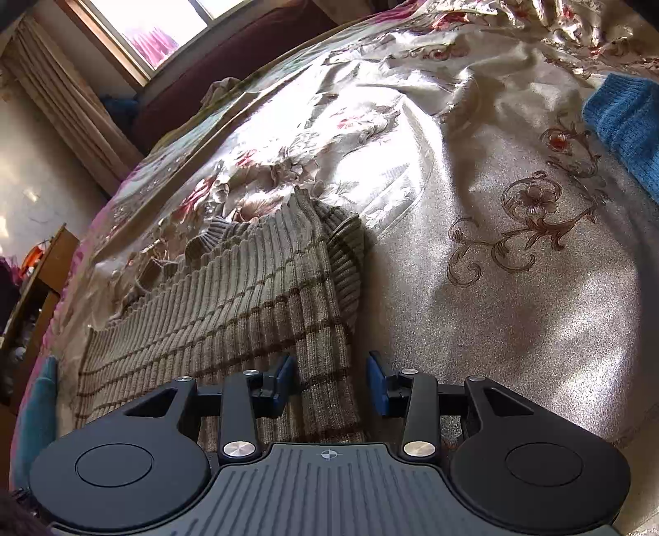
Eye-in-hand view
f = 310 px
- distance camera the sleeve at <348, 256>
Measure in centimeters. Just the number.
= 19.2
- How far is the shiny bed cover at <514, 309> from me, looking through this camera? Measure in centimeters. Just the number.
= 12.5
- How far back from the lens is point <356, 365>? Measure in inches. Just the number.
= 6.2
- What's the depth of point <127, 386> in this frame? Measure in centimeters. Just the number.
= 21.8
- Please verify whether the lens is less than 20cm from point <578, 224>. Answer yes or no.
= Yes.
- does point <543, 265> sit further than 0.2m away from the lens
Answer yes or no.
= No.
